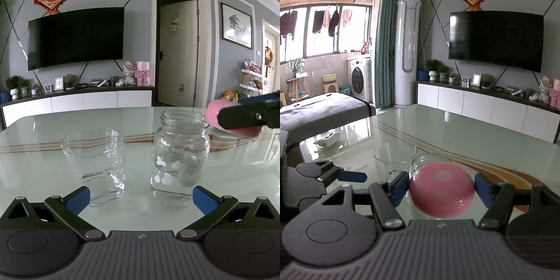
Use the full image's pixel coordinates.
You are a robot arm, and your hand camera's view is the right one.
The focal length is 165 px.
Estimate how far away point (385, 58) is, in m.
2.100
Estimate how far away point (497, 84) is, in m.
1.861
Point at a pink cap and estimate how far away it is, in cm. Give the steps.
Location: (440, 189)
Edges: (409, 188), (474, 191)
Apparent size = √((474 − 409)² + (191 − 188)²) = 65 px
Physical size ≈ 4.8 cm
Distance = focal length × physical size / apparent size = 165 × 4.8 / 65 = 12.2 cm
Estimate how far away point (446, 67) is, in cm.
218.4
